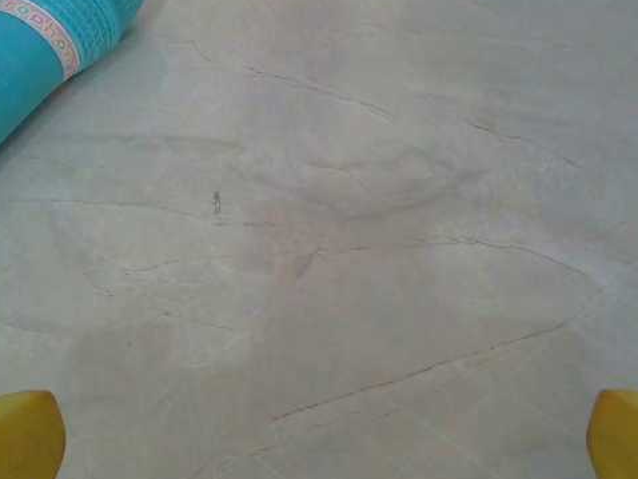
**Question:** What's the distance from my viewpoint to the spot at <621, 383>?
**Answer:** 160 mm.

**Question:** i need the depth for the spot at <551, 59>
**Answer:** 258 mm.

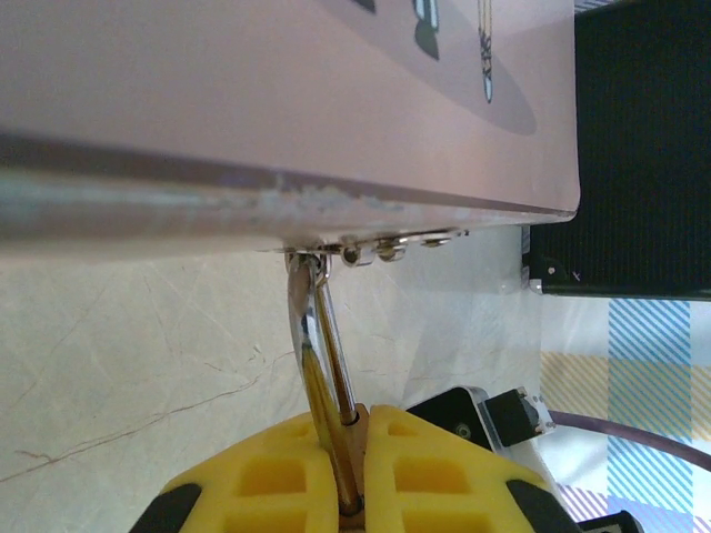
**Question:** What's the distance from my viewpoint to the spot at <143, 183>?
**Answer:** 35 mm.

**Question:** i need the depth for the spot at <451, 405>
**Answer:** 212 mm.

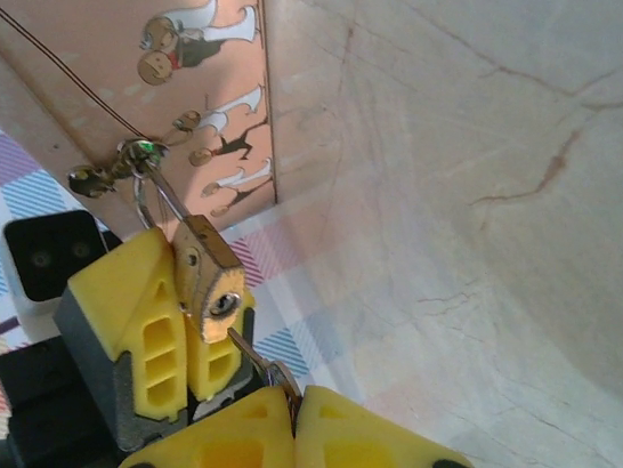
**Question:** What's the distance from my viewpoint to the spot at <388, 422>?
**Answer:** 75 mm.

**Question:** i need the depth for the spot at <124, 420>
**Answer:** 137 mm.

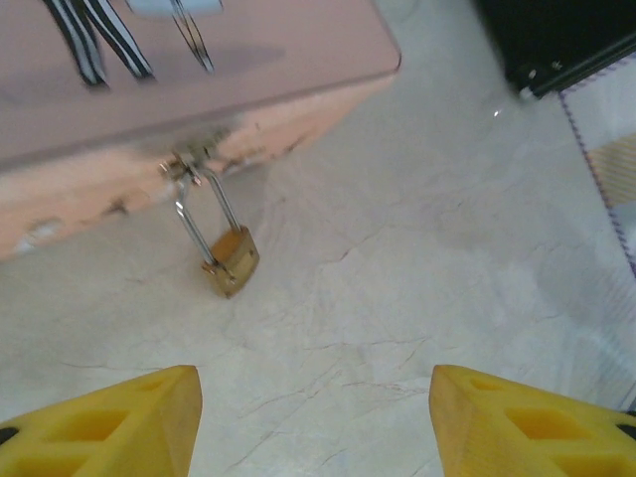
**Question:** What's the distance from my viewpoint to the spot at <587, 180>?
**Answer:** 507 mm.

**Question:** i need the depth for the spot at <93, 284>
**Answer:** 175 mm.

